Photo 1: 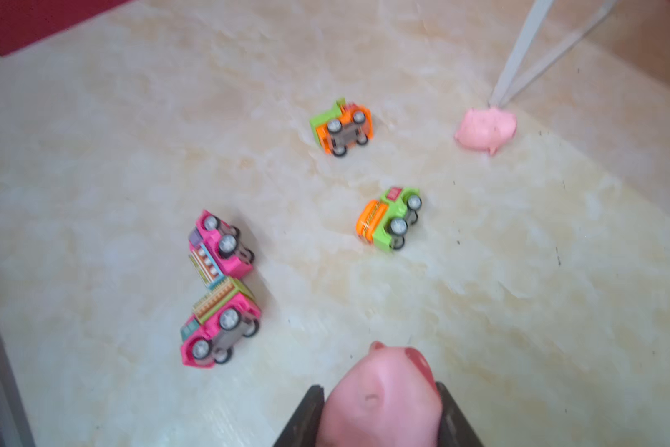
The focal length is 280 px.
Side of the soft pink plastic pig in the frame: right.
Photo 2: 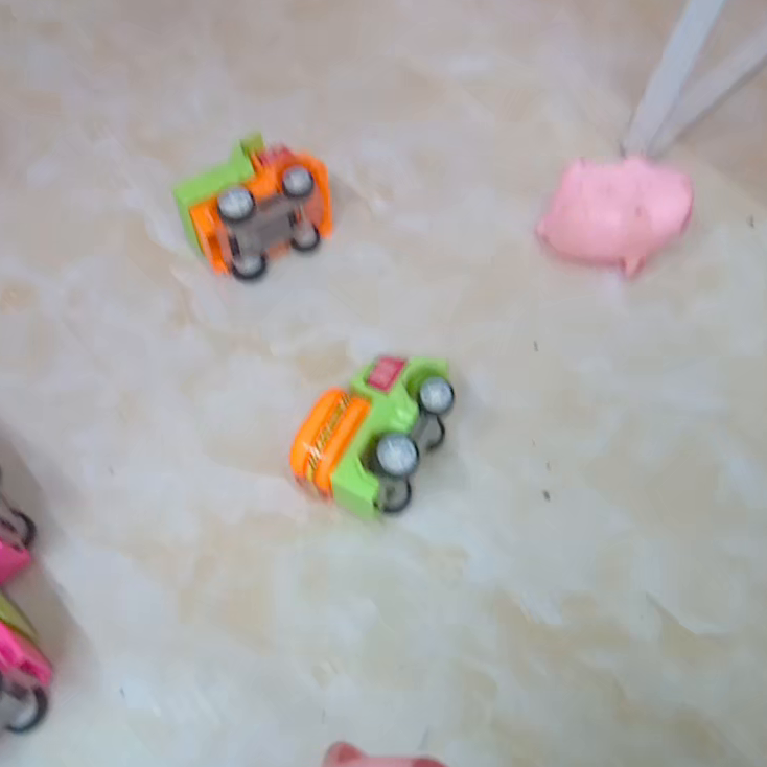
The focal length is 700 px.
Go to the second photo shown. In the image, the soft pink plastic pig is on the right.
